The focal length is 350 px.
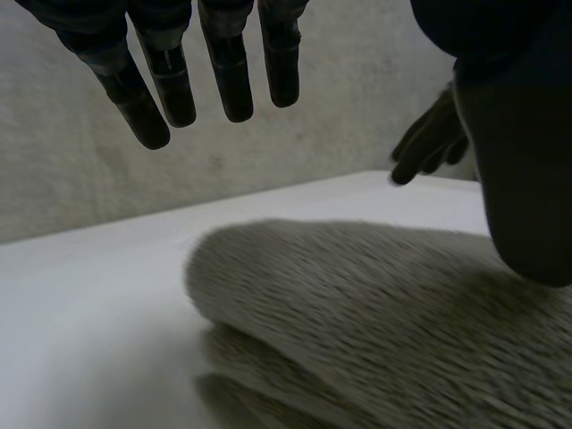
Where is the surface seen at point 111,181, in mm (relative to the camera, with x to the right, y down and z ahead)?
(-286, -58, 569)

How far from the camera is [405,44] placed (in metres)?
0.910

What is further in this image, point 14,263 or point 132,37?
point 132,37

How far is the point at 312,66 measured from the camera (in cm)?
75.5

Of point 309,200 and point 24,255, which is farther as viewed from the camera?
point 309,200

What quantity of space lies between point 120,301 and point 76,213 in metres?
0.288

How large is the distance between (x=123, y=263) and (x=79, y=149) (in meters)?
0.228

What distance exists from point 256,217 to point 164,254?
17.0 cm

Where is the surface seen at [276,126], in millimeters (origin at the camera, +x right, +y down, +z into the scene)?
(-22, -190, 733)

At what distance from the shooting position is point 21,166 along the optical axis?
496 millimetres

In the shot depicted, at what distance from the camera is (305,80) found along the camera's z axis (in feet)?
2.466

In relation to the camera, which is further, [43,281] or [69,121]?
[69,121]

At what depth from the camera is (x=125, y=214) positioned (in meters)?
0.590

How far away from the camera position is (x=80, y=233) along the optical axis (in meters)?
0.534

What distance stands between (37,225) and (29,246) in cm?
4.2

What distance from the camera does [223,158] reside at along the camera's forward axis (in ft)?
2.222

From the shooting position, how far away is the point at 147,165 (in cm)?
59.7

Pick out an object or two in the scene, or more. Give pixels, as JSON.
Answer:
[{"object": "folded towel", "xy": [375, 313]}]
